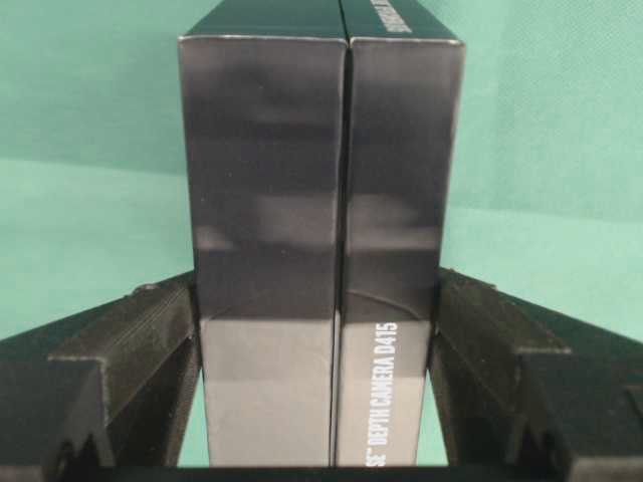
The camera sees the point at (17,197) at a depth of 272 millimetres.
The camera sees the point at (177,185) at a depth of 265 millimetres.
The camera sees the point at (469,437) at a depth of 124 millimetres.
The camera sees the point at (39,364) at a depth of 93 millimetres.
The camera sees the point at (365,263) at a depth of 135 millimetres.
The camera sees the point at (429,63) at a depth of 119 millimetres.
